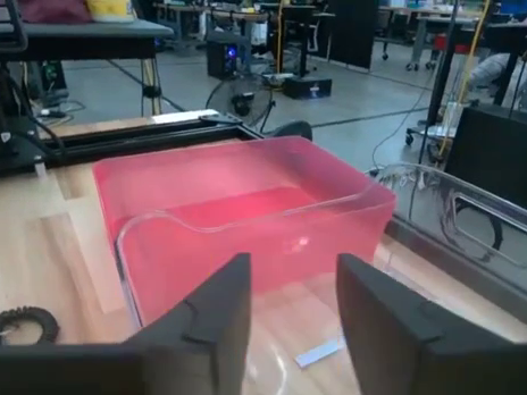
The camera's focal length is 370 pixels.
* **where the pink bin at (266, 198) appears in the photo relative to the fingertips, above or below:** above
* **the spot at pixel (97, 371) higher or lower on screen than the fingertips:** lower
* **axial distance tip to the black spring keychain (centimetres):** 13
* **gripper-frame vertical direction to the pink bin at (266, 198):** down
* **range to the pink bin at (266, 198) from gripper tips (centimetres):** 36
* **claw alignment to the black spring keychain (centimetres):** 19 to the left and 12 down
